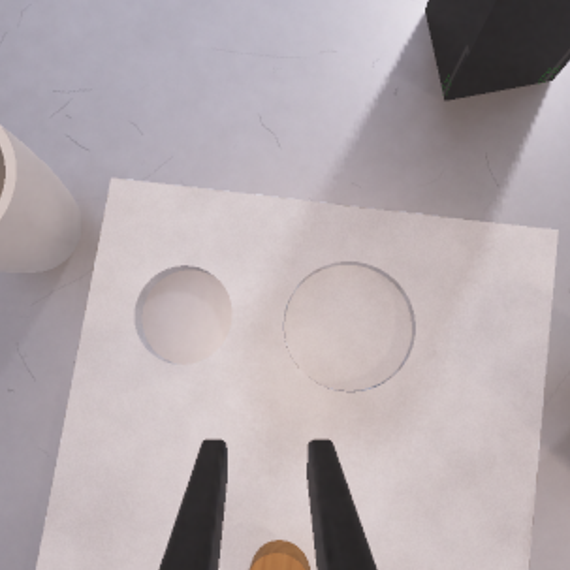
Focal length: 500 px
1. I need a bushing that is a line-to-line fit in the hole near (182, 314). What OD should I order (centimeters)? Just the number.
4.2
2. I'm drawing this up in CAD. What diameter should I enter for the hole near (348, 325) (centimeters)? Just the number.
5.4
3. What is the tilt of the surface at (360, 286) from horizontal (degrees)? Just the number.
0
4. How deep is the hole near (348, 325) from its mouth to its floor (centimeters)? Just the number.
0.7
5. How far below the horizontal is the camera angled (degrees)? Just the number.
80
